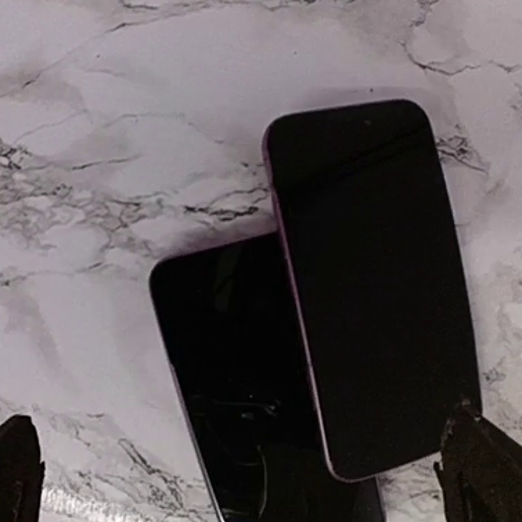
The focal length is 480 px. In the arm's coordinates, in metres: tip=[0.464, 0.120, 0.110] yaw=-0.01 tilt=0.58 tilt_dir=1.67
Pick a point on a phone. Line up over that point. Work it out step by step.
Phone: at (367, 279)
Where the gripper would land: (256, 366)
Offset right in the picture ≈ 0.042 m
Offset up in the picture ≈ 0.033 m
Picture right, in the arm's axes = (cos(yaw), sin(yaw)) = (cos(-0.01), sin(-0.01)) = (1.000, -0.010)
Picture up, in the arm's axes = (-sin(yaw), cos(yaw)) = (0.010, 1.000)
Move = offset right * picture right + offset up * picture up = 0.042 * (1.000, -0.010) + 0.033 * (0.010, 1.000) = (0.042, 0.033) m
New position = tip + move = (0.464, 0.120) + (0.042, 0.033) = (0.506, 0.153) m
Distance to move = sqrt(0.042^2 + 0.033^2) = 0.053 m
Lined up already (within 0.02 m)? 0.053 >= 0.02, so no
